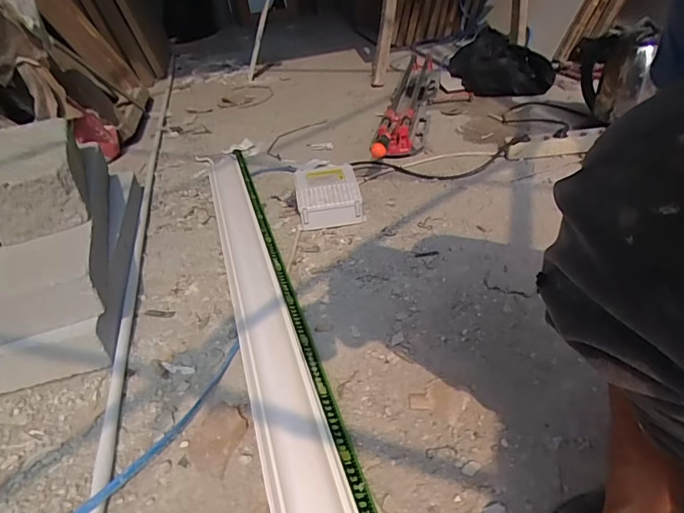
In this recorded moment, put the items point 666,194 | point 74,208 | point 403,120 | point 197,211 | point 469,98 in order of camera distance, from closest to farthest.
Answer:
point 666,194
point 74,208
point 197,211
point 403,120
point 469,98

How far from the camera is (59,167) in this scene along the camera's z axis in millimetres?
741

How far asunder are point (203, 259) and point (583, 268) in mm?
837

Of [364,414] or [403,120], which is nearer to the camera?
[364,414]

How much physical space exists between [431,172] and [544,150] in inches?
11.30

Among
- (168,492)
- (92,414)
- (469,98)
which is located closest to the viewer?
(168,492)

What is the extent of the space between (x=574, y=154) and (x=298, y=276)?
775 millimetres

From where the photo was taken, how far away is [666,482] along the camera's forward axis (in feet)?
1.13

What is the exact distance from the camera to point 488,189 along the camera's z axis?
43.25 inches

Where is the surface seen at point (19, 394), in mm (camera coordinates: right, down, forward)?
(-480, 206, 702)

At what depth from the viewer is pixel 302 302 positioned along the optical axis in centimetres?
81.5

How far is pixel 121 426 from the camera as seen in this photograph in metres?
0.64

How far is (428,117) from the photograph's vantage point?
1481 mm

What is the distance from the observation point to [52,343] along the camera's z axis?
67.2cm

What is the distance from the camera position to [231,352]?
72.4 cm

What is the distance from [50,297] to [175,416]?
24.4 centimetres

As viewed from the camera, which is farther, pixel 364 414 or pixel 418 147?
pixel 418 147

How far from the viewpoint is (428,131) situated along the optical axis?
1401mm

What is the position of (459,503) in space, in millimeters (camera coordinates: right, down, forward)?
(128, 268, 510)

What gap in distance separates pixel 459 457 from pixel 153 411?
0.41 metres

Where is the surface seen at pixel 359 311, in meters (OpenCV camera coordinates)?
(0.029, 0.091, 0.779)

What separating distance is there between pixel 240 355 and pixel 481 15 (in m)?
2.34

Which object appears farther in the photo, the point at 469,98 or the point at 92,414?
the point at 469,98
